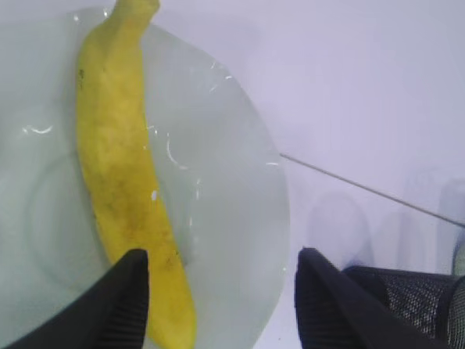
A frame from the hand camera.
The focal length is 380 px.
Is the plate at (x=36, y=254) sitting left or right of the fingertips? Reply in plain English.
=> Left, no doubt.
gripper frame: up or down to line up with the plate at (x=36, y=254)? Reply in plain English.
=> You'd move down.
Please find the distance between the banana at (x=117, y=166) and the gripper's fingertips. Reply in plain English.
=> About 10.4 centimeters from the banana at (x=117, y=166).
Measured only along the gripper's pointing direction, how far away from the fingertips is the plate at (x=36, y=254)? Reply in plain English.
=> About 7.8 centimeters.
